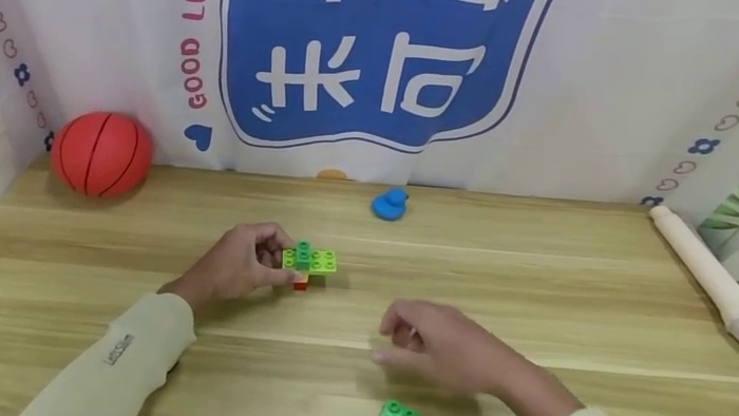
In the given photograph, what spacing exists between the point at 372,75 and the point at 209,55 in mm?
213

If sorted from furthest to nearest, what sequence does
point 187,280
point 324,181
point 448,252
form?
point 324,181 → point 448,252 → point 187,280

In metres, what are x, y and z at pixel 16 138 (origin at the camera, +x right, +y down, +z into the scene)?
(-0.504, -0.108, 0.654)

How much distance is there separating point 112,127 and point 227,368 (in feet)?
1.180

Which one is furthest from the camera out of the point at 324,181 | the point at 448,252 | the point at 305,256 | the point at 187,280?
the point at 324,181

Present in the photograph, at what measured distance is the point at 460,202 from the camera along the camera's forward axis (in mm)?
800

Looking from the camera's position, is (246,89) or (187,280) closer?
(187,280)

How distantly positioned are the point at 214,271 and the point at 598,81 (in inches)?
20.58

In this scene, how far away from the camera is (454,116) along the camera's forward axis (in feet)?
2.331

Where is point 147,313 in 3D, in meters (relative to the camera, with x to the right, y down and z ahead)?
(-0.199, 0.105, 0.444)

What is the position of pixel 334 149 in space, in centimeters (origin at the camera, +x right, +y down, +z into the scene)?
(-5.2, -9.6, 74.4)

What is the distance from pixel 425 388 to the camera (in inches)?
22.22

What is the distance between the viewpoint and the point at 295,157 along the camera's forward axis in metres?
0.749

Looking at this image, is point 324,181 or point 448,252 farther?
point 324,181

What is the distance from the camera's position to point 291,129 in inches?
27.03

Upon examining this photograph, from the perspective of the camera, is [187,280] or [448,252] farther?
[448,252]

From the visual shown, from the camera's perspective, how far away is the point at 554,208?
2.728ft

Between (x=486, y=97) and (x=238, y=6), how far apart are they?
1.143 feet

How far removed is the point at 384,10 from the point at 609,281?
0.490 m

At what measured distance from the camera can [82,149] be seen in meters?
0.590

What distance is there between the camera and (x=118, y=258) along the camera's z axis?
2.055 feet

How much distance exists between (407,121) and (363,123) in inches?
2.38

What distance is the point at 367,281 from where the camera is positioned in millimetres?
664
